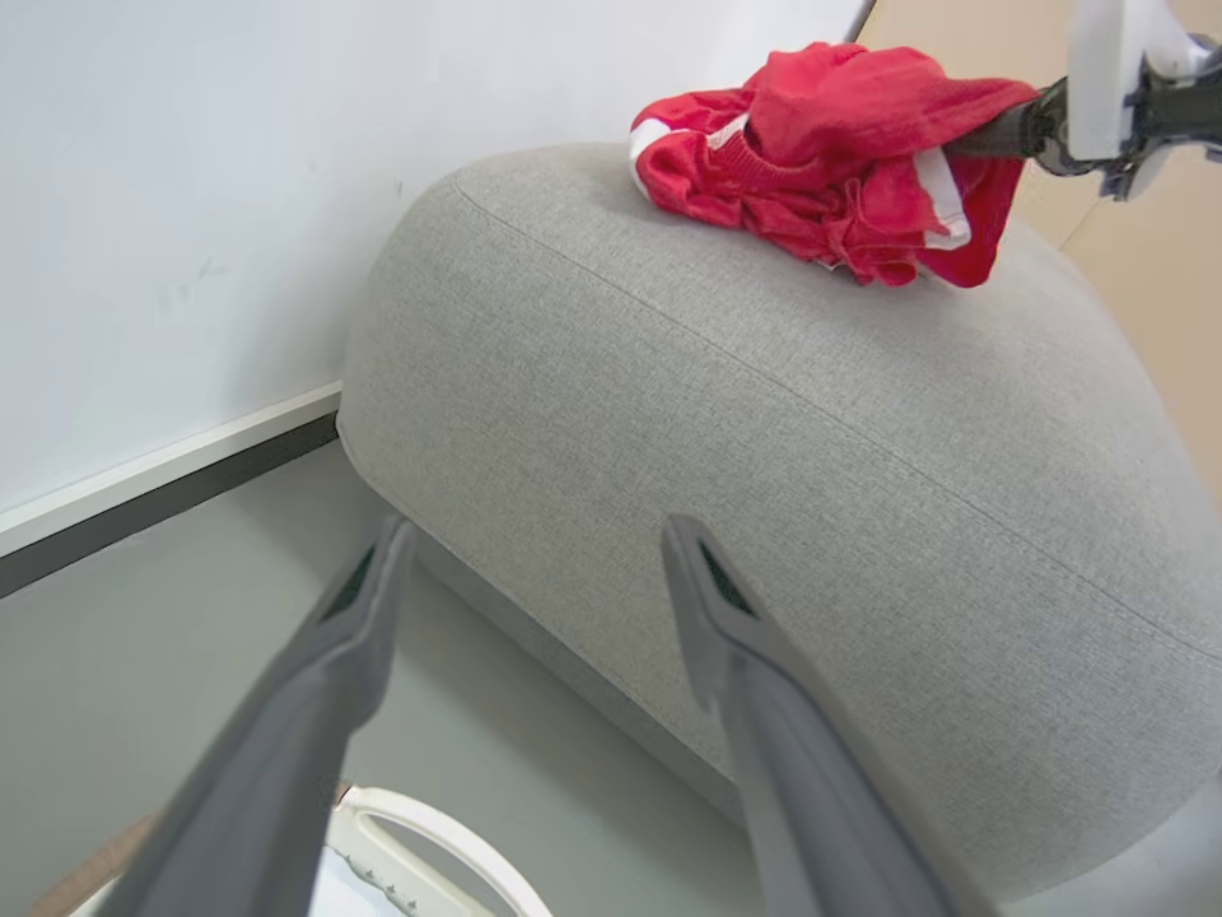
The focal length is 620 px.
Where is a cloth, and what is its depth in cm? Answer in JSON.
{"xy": [794, 157], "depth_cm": 33.7}
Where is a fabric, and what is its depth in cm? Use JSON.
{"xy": [619, 371], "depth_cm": 33.9}
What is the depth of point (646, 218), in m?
0.373
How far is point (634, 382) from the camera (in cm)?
33.6
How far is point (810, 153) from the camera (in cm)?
33.2
